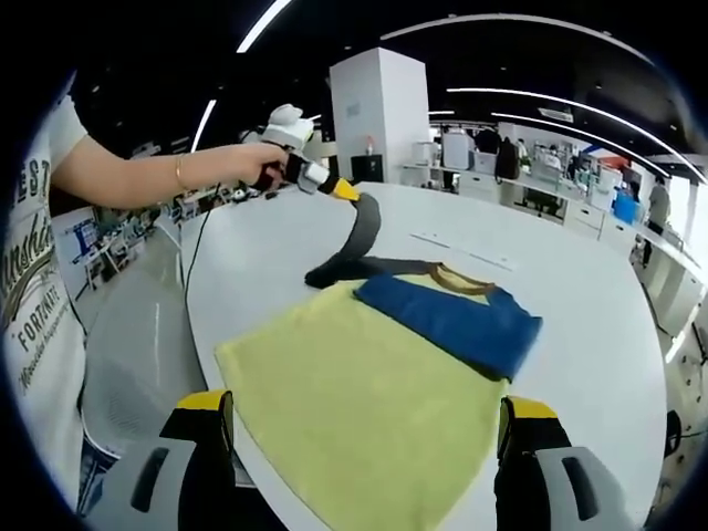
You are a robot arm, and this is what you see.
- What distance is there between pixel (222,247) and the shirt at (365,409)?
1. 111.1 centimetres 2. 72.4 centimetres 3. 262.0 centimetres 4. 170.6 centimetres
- 2.
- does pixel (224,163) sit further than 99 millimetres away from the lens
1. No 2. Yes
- 2.
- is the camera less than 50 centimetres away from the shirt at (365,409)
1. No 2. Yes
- 2.
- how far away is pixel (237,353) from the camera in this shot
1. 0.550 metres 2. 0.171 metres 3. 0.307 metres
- 3.
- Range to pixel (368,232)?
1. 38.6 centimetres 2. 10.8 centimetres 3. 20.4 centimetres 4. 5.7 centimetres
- 1.
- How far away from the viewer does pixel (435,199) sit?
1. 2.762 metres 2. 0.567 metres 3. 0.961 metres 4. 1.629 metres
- 3.
